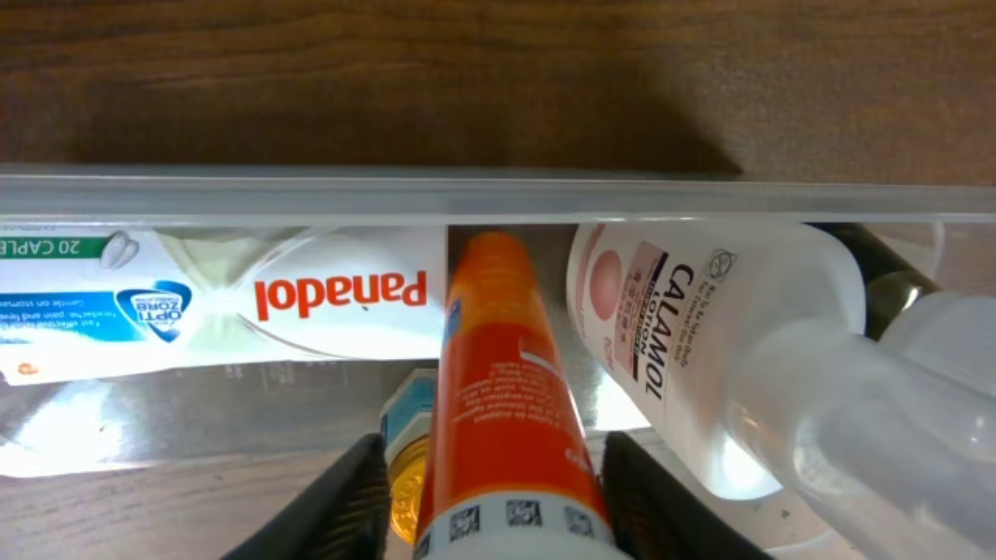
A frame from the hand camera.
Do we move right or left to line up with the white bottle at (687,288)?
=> Right.
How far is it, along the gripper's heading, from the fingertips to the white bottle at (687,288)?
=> About 0.029 meters.
